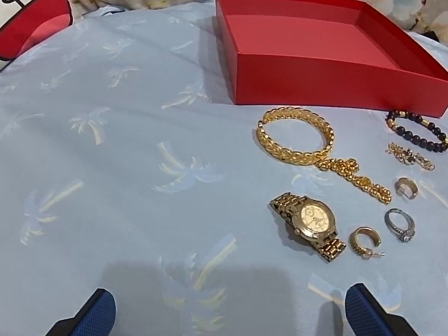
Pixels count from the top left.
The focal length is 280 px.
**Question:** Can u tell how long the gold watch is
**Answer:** About 4.4 cm.

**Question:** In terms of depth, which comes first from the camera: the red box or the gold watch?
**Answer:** The gold watch.

